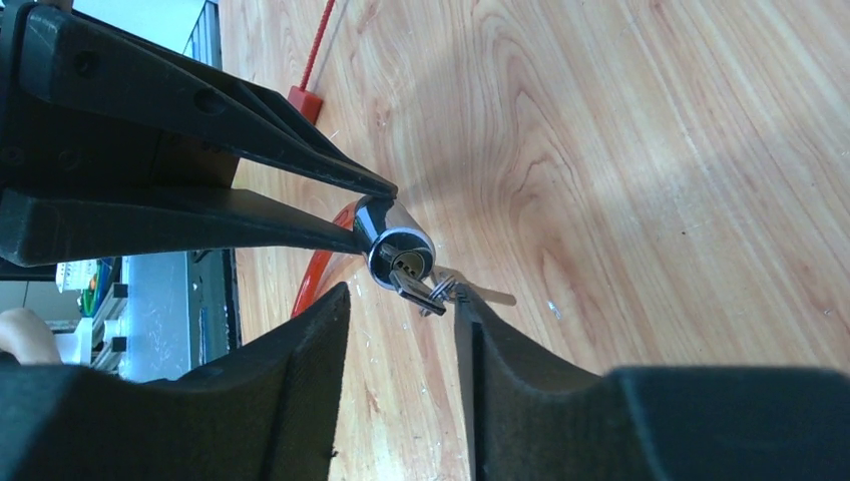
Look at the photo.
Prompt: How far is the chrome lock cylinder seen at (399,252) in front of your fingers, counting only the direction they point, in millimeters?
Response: 14 mm

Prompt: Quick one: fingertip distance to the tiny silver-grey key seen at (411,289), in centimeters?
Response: 0.6 cm

